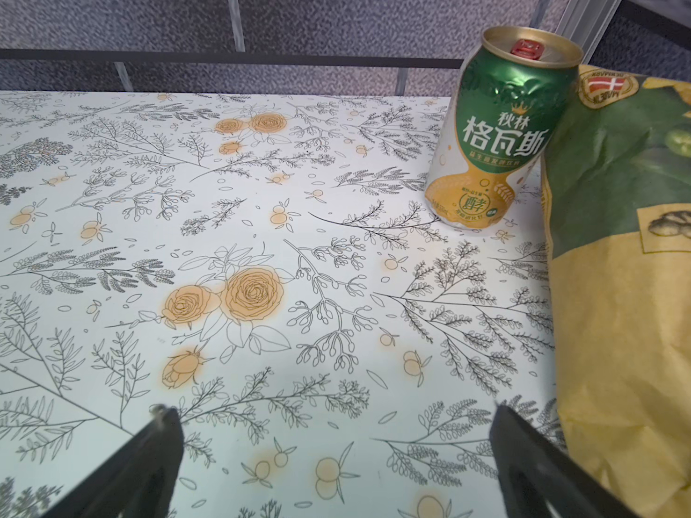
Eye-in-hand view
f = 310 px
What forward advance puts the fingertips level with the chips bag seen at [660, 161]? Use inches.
3.6 in.
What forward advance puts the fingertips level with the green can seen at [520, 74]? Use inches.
5.2 in.
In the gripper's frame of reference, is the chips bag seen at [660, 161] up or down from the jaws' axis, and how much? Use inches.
2.1 in up.
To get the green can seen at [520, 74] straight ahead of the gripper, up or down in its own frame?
Up.
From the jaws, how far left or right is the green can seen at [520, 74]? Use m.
0.101 m right.
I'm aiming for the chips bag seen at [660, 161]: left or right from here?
Right.
